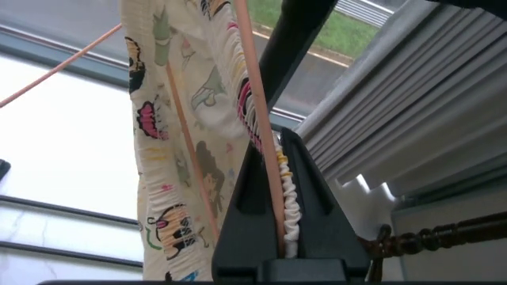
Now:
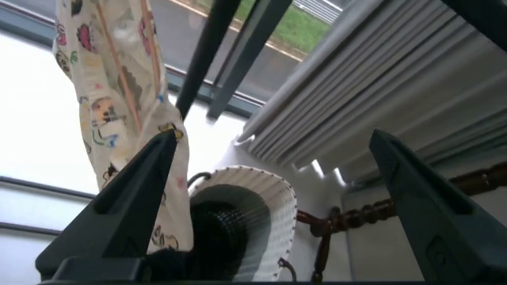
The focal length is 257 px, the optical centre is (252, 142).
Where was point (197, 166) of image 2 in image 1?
hidden
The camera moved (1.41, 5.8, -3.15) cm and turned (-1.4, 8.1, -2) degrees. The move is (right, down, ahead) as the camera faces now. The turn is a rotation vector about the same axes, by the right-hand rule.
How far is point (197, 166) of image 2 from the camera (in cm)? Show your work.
In image 1: hidden, so can't triangulate
Estimated depth: about 123.3 cm
